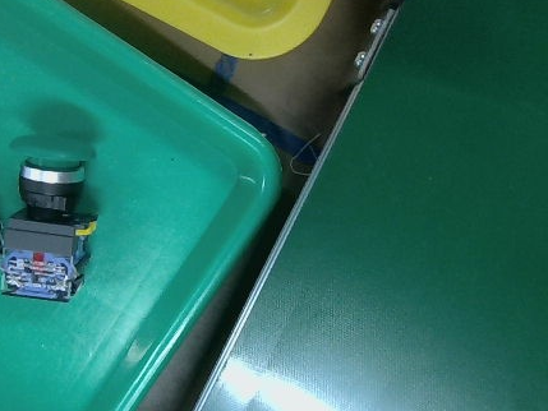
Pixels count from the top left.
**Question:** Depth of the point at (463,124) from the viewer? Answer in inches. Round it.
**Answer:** roughly 10 in

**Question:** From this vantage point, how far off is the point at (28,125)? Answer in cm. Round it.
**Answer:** roughly 31 cm

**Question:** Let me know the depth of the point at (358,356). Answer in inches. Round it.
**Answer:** roughly 10 in

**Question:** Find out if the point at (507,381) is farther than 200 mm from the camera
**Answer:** yes

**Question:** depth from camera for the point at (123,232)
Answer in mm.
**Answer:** roughly 323 mm

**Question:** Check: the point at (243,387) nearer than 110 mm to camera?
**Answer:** no

